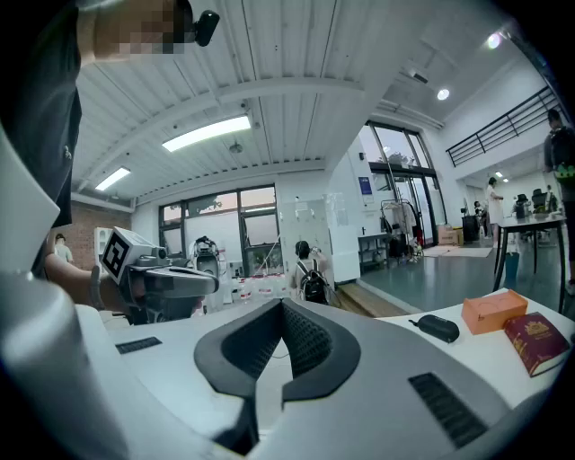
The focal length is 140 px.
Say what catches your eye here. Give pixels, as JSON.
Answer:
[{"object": "glasses case", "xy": [438, 327]}]

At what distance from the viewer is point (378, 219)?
9.701 ft

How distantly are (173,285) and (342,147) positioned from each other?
2.826m

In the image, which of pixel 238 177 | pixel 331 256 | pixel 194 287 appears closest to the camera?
pixel 194 287

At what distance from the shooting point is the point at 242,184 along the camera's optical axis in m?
3.148

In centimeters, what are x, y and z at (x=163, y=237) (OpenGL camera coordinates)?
(-351.8, -19.5, -313.3)

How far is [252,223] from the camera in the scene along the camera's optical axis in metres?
3.241

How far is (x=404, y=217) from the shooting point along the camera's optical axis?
2.518 meters

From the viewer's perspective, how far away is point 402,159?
11.497ft

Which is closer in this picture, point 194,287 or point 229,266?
point 194,287

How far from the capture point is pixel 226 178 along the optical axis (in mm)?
2898

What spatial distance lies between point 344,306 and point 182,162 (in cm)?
385.5

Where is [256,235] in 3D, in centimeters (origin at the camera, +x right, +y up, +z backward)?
(-69.6, -12.1, -323.0)

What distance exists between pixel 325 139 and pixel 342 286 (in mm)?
2794

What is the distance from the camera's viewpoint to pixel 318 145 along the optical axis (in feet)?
7.951

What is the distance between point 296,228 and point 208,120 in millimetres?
2223

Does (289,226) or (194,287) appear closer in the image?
(194,287)

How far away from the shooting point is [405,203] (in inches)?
106.23
